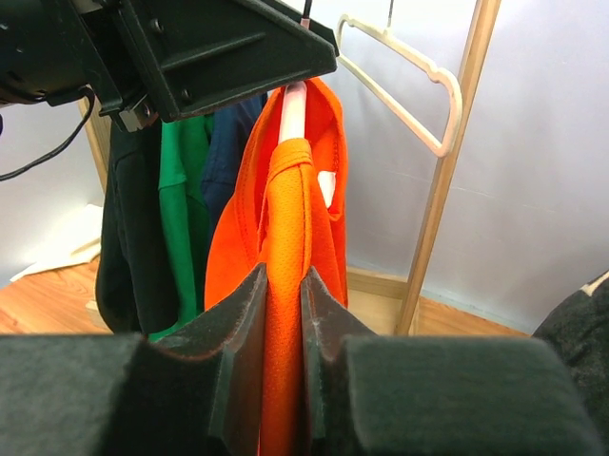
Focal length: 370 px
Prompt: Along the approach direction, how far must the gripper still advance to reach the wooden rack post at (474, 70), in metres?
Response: 0.30 m.

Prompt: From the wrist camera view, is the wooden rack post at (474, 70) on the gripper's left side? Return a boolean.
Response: False

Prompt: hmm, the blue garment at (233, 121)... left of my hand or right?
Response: Left.

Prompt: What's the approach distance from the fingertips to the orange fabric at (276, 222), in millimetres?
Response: 5 mm.

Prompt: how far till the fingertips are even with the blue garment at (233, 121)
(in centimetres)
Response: 21 cm.

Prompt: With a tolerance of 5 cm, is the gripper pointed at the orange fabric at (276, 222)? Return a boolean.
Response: True

